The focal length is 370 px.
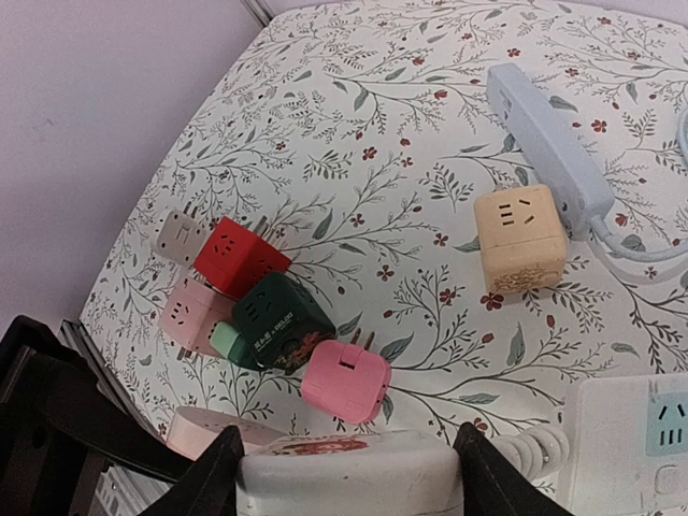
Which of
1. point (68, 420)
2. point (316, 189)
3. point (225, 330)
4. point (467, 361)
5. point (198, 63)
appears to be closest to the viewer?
point (68, 420)

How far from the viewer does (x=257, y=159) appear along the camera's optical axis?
44.7cm

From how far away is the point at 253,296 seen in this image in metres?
0.28

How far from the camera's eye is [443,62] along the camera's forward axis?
383 millimetres

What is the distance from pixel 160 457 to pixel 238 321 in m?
0.19

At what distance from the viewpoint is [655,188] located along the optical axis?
0.755 ft

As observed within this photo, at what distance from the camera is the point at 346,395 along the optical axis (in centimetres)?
26.4

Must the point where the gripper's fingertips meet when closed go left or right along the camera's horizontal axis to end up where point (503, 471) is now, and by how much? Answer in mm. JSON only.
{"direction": "right", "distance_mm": 33}

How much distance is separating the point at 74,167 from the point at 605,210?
0.70 m

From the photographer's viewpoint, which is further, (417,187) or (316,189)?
(316,189)

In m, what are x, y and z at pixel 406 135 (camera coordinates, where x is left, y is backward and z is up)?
(-0.063, -0.360, 0.124)

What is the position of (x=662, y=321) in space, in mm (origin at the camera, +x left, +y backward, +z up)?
(-232, -196, -48)

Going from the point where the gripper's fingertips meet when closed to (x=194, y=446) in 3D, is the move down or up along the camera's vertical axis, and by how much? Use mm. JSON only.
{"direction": "down", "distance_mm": 71}

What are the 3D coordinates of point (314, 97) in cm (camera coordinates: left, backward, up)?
(4.1, -45.3, 21.0)

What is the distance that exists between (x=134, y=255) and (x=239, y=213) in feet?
0.69

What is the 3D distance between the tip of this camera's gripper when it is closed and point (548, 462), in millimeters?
119

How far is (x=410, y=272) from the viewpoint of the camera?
0.988 feet

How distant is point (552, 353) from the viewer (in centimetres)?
22.8

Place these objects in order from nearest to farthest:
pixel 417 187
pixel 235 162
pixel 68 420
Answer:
1. pixel 68 420
2. pixel 417 187
3. pixel 235 162

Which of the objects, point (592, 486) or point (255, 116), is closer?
point (592, 486)

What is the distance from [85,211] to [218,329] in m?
0.42

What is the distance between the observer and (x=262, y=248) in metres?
0.32

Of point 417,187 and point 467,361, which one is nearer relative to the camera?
point 467,361

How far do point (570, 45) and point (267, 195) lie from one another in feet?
1.31

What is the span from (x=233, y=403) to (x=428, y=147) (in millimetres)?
311

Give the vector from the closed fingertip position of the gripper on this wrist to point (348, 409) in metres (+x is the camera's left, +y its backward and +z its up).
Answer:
(-0.001, -0.166, -0.061)

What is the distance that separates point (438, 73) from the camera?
0.38 meters
